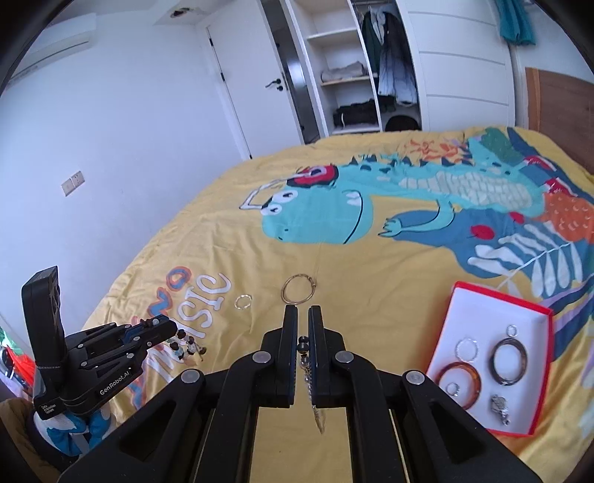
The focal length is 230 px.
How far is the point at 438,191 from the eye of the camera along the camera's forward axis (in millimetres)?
539

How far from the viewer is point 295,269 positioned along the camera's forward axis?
0.478 meters

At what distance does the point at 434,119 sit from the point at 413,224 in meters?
1.149

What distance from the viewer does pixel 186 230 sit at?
0.765m

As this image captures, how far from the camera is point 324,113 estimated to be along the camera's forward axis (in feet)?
4.362

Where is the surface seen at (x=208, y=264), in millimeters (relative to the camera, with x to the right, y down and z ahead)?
(-246, 28, 563)

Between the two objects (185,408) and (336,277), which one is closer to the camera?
(185,408)

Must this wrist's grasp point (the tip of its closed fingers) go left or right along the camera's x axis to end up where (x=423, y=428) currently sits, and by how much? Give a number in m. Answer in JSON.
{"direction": "right", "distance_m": 0.031}

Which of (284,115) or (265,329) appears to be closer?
(265,329)

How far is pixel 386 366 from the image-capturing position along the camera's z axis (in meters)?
0.281

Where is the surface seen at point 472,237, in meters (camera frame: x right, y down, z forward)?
(0.365, -0.035, 0.393)

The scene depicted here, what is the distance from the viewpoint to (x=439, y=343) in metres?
0.276

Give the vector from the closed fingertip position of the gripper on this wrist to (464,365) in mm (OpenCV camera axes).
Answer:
(227, 121, 106)

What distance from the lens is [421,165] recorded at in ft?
2.235

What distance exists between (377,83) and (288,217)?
1237mm

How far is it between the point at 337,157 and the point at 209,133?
1633 millimetres

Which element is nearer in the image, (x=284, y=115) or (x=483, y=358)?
(x=483, y=358)

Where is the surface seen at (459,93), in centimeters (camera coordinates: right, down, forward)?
(96.6, -98.9, 89.4)

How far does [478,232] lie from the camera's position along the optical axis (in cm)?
39.6

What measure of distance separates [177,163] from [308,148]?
47.81 inches

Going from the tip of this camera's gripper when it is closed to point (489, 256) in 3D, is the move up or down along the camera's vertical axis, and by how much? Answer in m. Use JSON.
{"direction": "up", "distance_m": 0.030}

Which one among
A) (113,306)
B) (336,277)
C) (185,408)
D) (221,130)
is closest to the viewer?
(185,408)

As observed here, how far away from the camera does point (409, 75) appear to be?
0.973 meters

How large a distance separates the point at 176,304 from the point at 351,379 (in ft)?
1.731

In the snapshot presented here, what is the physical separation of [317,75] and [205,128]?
1199mm

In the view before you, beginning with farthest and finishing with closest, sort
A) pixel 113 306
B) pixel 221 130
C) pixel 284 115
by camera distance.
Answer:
1. pixel 221 130
2. pixel 284 115
3. pixel 113 306

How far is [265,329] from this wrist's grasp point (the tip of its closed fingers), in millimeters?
282
